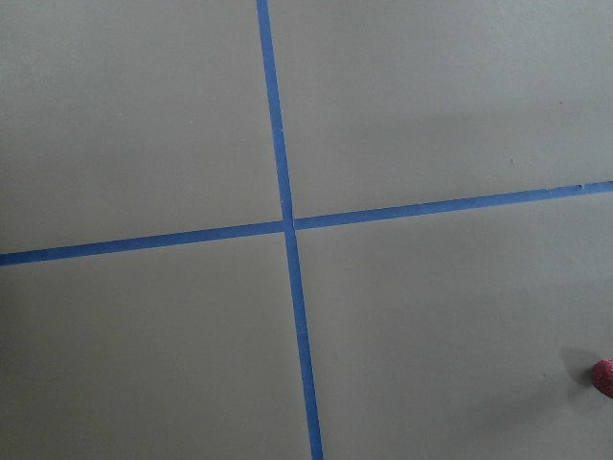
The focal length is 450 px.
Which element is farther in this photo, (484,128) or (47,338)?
(484,128)

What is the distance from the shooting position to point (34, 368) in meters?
0.369

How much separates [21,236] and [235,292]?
0.186m

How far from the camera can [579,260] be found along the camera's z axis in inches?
15.63

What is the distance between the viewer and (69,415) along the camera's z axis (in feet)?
1.211

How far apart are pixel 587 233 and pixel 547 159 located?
7.5 centimetres

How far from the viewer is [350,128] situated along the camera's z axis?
0.393 meters

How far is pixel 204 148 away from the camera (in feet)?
1.265

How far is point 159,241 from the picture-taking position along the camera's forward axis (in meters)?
0.380

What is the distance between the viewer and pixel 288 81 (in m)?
0.392

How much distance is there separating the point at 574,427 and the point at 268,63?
0.418 m

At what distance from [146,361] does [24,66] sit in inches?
10.78

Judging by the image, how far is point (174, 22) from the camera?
390 mm

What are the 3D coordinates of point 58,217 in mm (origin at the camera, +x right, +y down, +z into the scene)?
(-210, -13, 377)

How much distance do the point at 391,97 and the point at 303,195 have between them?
4.66 inches

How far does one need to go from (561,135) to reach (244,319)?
0.327 m

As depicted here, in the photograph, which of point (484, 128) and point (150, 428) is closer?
point (150, 428)

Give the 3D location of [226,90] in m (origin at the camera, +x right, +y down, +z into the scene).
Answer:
(-0.070, -0.124, 0.389)

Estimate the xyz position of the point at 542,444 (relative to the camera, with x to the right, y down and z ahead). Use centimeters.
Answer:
(20.6, 18.5, 38.7)

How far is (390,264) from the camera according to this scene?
1.275 ft
